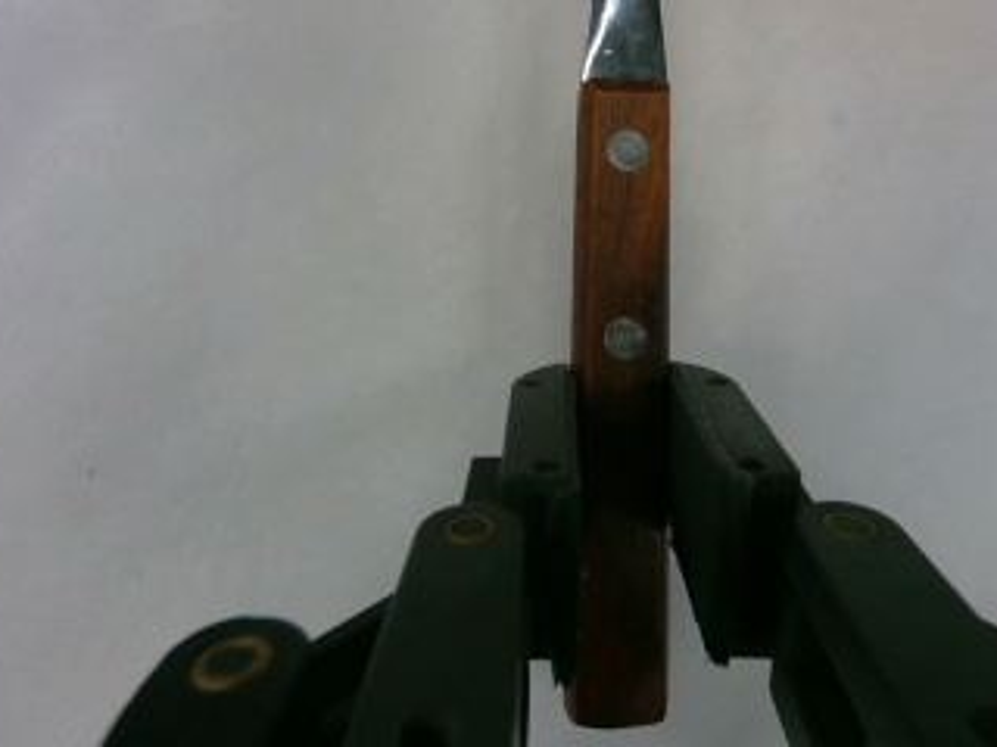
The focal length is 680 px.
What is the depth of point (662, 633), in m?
0.093
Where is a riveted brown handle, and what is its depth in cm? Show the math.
Position in the image: (621, 390)
Edge pixels: (580, 404), (664, 405)
Size in pixels = sqrt((664 - 580)^2 + (405 - 404)^2) = 84 px
Real size ≈ 1.1 cm
Depth = focal length * real size / size in pixels = 680 * 1.1 / 84 = 8.9 cm
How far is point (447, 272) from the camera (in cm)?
12.3
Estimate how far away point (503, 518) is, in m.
0.067
